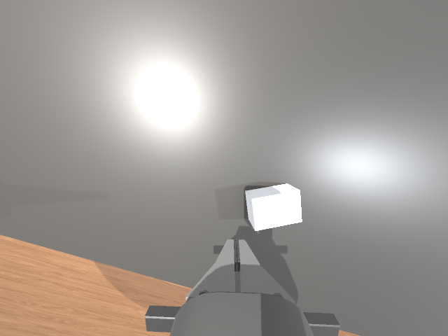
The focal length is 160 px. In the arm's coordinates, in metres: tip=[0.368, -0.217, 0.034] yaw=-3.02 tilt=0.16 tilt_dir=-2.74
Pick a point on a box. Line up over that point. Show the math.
Box: pixel (274, 206)
Spot straight below the gripper: (222, 199)
Gap right in the picture ≈ 0.064 m
Gap up in the picture ≈ 0.000 m
Picture right, in the arm's axes = (cos(yaw), sin(yaw)) = (cos(-3.02), sin(-3.02)) = (-0.993, -0.121)
Picture up, in the arm's axes = (-sin(yaw), cos(yaw)) = (0.121, -0.993)
Move = gap right · picture right + gap up · picture up = 0.064 · (-0.993, -0.121) + 0.000 · (0.121, -0.993) = (-0.064, -0.008) m
Goal = tip + move = (0.368, -0.217) + (-0.064, -0.008) = (0.304, -0.225) m
Distance to move = √((-0.064)² + (-0.008)²) = 0.064 m
Lined up already (within 0.02 m)? 0.064 ≥ 0.02, so no
